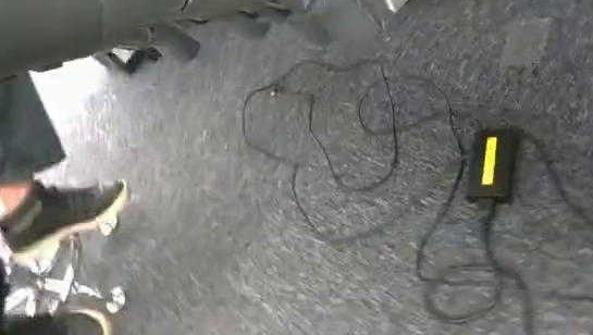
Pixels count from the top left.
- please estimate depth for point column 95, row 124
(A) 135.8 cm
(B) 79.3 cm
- (A)
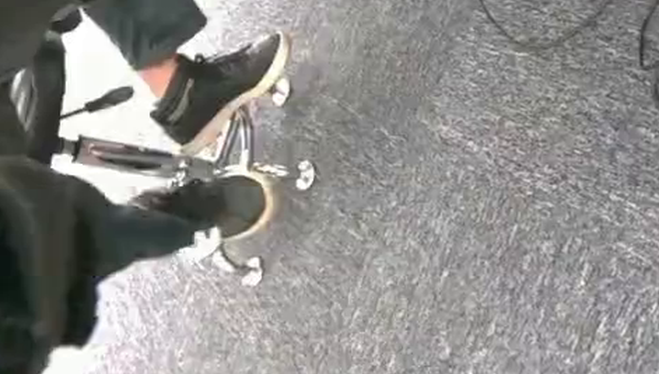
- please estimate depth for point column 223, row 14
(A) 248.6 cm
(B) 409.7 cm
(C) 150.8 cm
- (C)
